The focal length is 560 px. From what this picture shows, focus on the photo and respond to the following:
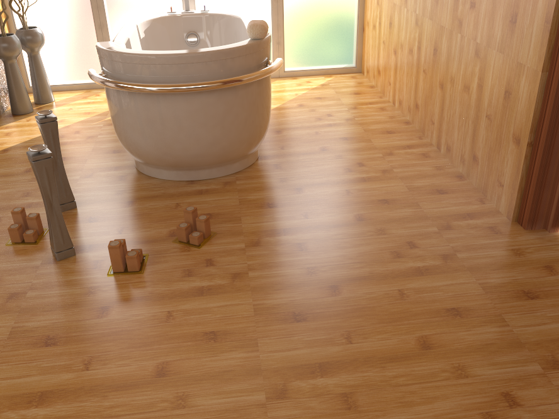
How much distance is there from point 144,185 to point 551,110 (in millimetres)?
1900

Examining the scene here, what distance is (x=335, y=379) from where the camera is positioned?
1666mm

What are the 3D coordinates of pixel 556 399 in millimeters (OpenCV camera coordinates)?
(777, 535, 1582)

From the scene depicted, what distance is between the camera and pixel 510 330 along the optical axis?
6.03ft

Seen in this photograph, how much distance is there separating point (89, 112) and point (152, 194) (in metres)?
1.50

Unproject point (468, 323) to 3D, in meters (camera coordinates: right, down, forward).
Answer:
(0.63, 0.38, 1.88)

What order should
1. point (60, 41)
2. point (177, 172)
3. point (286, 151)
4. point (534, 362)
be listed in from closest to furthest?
point (534, 362) < point (177, 172) < point (286, 151) < point (60, 41)

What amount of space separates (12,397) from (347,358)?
1005mm

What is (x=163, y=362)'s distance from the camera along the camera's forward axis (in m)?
1.74

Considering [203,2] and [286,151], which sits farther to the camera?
[203,2]

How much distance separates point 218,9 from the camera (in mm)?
4379

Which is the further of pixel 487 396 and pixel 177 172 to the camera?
pixel 177 172

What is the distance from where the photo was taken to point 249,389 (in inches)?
64.4

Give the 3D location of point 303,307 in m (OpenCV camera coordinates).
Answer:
(0.09, 0.35, 1.96)

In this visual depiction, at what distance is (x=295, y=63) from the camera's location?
183 inches

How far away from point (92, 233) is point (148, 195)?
1.31 ft

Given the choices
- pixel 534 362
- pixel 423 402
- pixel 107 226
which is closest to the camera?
pixel 423 402

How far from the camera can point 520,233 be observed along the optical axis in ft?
7.80

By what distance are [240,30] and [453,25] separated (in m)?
1.52

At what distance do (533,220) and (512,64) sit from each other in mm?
660

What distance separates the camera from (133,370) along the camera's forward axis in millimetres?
1711

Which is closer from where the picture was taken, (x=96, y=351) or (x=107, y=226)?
(x=96, y=351)

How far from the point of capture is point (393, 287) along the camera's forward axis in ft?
6.75
